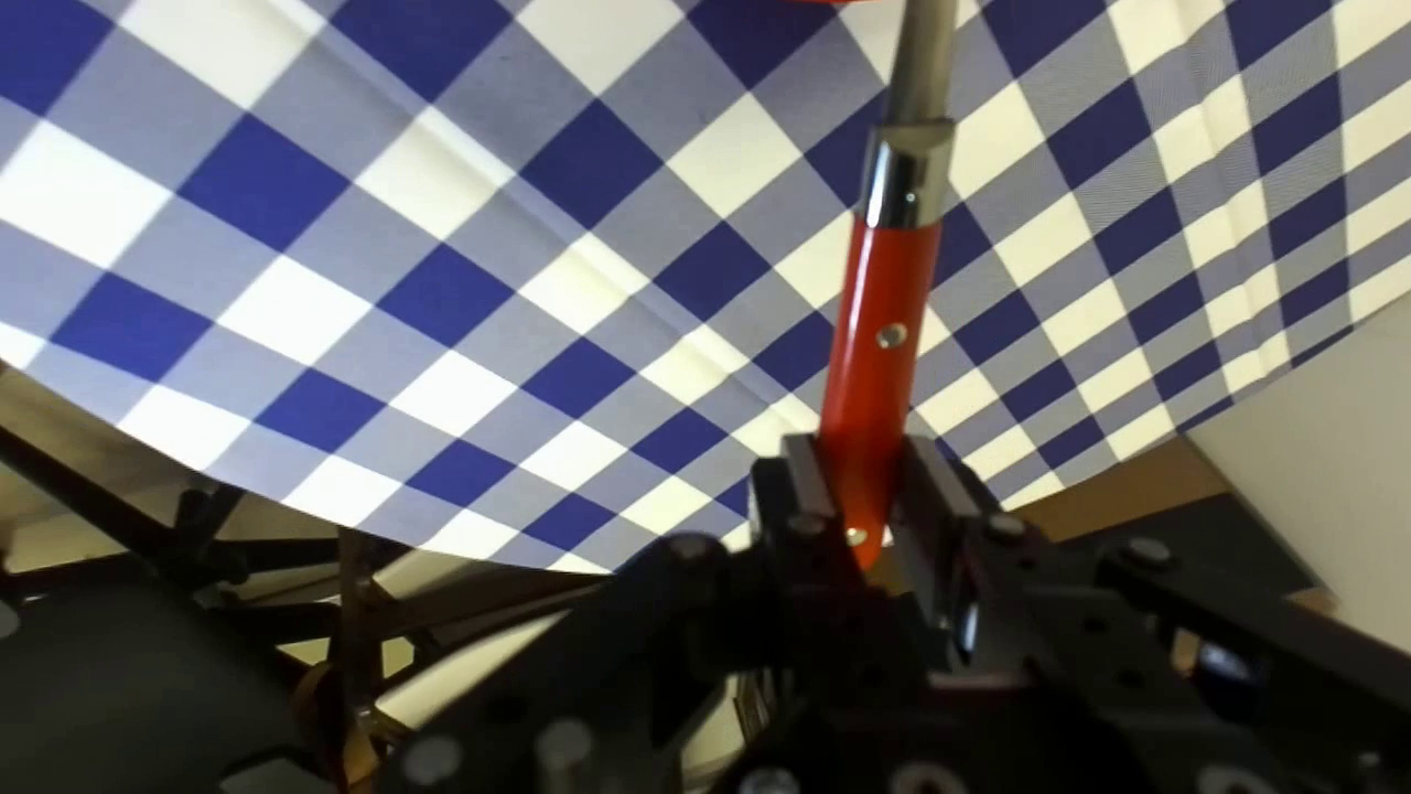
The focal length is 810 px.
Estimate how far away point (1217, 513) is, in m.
1.09
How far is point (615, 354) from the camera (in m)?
0.41
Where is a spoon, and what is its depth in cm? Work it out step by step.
Location: (892, 275)
Edges: (844, 274), (930, 288)
Size in pixels = sqrt((930 - 844)^2 + (288 - 274)^2) = 87 px
Real size ≈ 1.5 cm
Distance = focal length * real size / size in pixels = 810 * 1.5 / 87 = 14.0 cm
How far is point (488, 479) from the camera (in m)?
0.45
